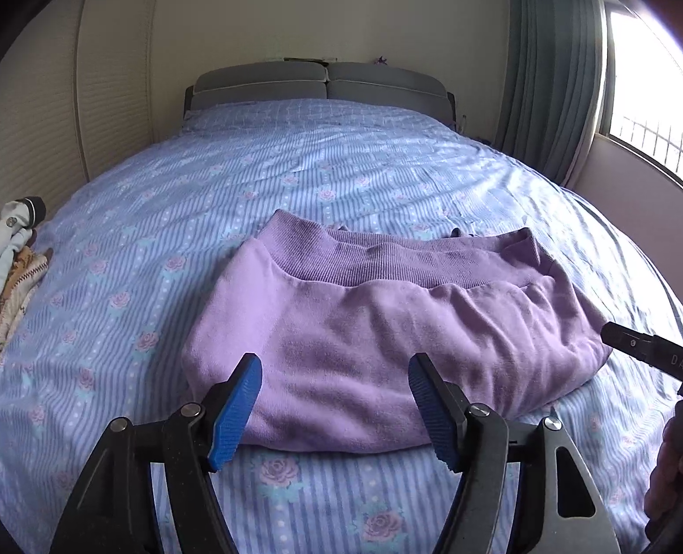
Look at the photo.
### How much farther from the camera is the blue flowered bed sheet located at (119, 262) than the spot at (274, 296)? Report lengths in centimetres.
roughly 3.2 cm

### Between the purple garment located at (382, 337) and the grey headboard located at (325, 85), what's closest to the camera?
the purple garment

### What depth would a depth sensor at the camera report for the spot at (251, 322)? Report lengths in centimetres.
roughly 15.4 cm

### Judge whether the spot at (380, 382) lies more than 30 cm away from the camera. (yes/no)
no

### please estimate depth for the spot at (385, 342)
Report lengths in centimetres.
roughly 15.5 cm

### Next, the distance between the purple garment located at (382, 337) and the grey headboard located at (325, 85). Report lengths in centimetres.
roughly 180.1 cm

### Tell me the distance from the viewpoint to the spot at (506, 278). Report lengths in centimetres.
roughly 23.3 cm

